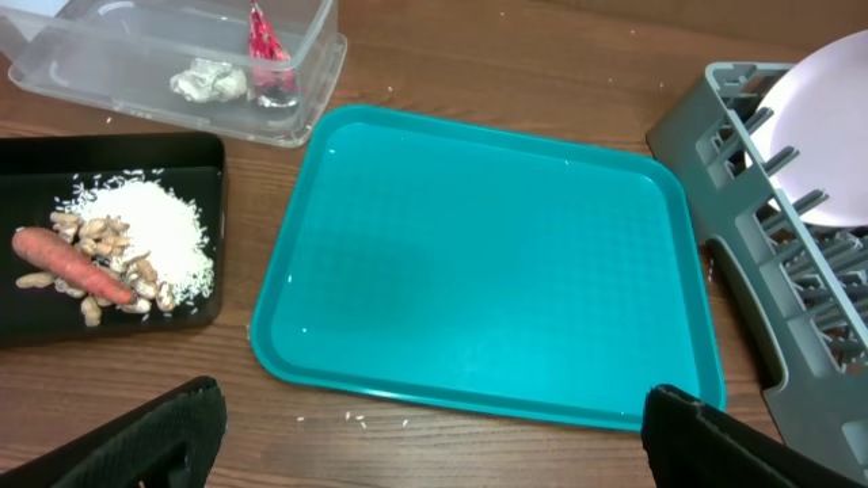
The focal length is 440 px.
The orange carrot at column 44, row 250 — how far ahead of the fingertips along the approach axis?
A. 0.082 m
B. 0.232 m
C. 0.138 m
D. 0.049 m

B

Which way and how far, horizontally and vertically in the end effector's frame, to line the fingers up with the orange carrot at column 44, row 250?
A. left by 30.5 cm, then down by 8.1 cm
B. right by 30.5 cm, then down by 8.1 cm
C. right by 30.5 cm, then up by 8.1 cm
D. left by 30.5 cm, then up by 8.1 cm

A

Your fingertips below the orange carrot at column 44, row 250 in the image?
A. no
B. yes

B

